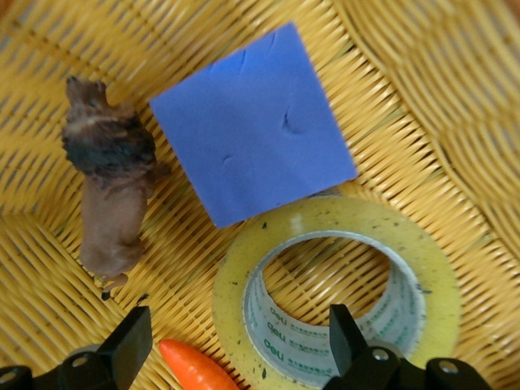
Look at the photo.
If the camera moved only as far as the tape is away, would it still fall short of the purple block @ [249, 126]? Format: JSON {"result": "no"}
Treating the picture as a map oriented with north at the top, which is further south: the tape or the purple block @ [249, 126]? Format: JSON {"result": "the tape"}
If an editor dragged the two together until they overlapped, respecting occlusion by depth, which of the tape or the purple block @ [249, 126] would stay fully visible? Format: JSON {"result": "the purple block"}
